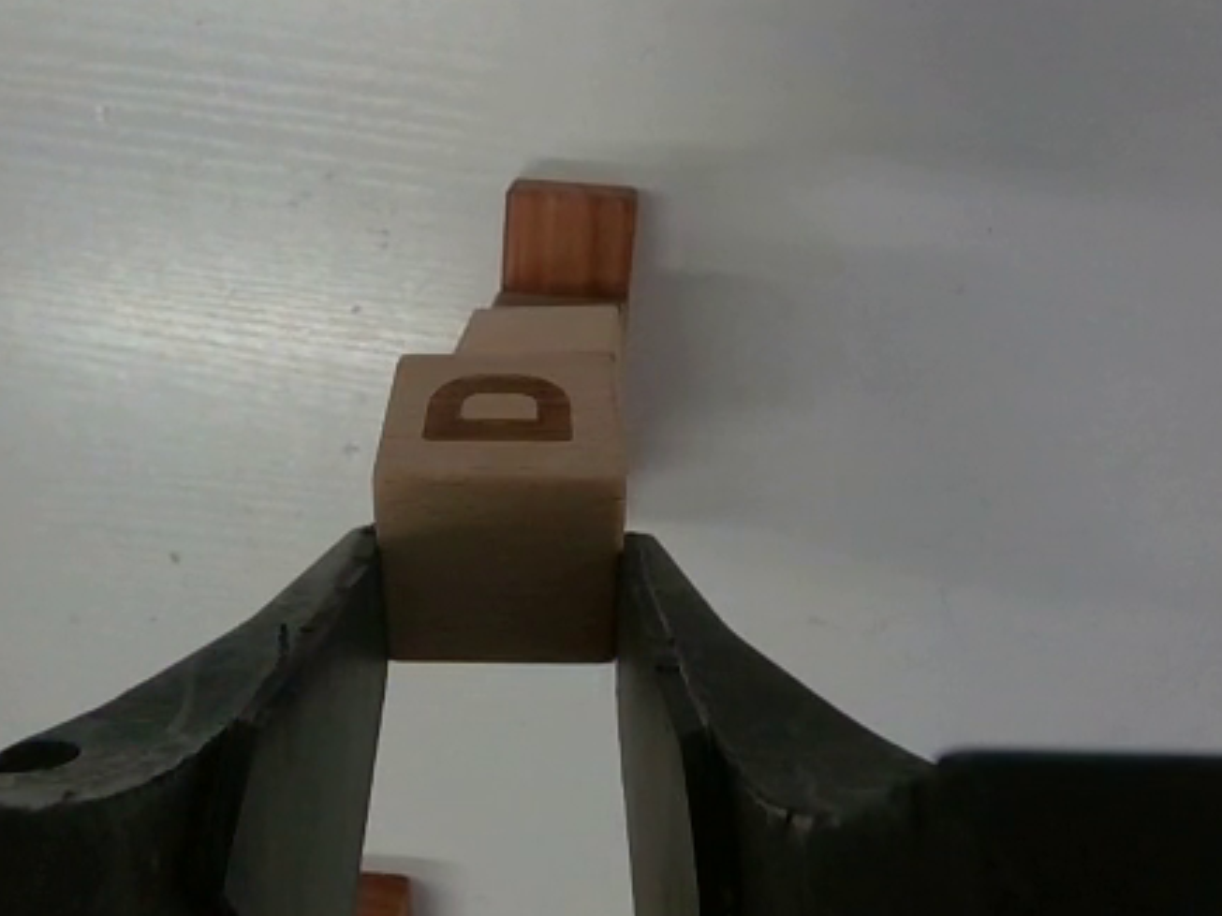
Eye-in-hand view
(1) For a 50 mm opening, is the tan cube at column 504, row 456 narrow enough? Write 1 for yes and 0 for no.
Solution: 1
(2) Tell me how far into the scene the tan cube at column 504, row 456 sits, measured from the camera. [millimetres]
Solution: About 136 mm
